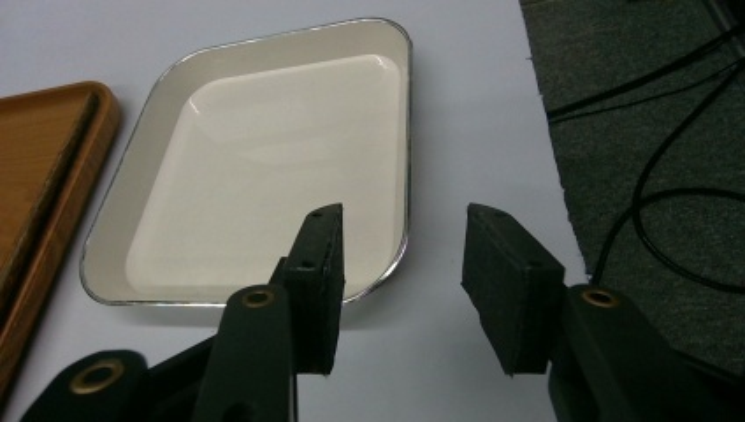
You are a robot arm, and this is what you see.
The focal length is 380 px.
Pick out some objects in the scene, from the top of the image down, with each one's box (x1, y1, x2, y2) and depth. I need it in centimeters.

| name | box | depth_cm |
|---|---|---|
| white metal tray | [81, 19, 411, 304] | 20.0 |
| brown wooden tray | [0, 83, 119, 403] | 24.2 |

